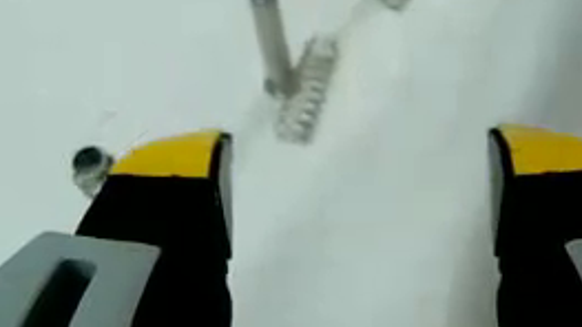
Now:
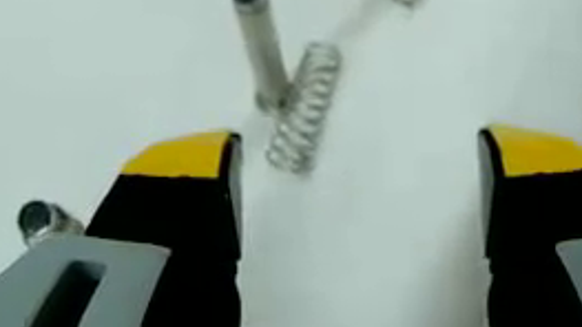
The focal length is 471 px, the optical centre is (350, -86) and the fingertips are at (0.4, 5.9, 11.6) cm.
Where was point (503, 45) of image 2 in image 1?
[479, 42]
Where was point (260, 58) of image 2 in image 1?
[269, 46]
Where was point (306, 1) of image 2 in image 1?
[308, 5]
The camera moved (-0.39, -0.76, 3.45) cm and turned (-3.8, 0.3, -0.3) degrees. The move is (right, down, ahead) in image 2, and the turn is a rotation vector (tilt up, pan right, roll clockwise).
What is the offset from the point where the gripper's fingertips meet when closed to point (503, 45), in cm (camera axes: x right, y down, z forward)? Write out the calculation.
Match in image 1: (479, 42)
Lens distortion: noticeable, but triangulation still works here
Without the rotation = (479, 42) rotated by (3.8, -0.3, 0.3) degrees = (474, 9)
Shift in y = 9 - 45 = -36 px
Pixels from centre = 9 - (-86) = 95 px
Depth = (focal length × move down - pixels from centre × move ahead) / shift = (471 × (-0.76) - 95 × 3.45) / (-36) = (-357.96 - 327.75) / (-36) = -685.71 / (-36) = 19.0 cm
Right of the camera ≈ 6.6 cm
Down from the camera ≈ 5.7 cm
From the fingertips = (right, down, depth) - fingertips = (6.6, 5.7, 19.0) - (0.4, 5.9, 11.6) = (6.2, -0.2, 7.4) cm
Between the fingers? no
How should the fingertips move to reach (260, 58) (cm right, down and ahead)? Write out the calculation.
Match in image 1: (269, 46)
Lens distortion: small
Without the rotation = (269, 46) rotated by (3.8, -0.3, 0.3) degrees = (267, 13)
Shift in y = 13 - 58 = -45 px
Pixels from centre = 13 - (-86) = 99 px
Depth = (focal length × move down - pixels from centre × move ahead) / shift = (471 × (-0.76) - 99 × 3.45) / (-45) = (-357.96 - 341.55) / (-45) = -699.51 / (-45) = 15.5 cm
Right of the camera ≈ -3.1 cm
Down from the camera ≈ 5.0 cm
From the fingertips = (right, down, depth) - fingertips = (-3.1, 5.0, 15.5) - (0.4, 5.9, 11.6) = (-3.5, -0.9, 3.9) cm
Between the fingers? no
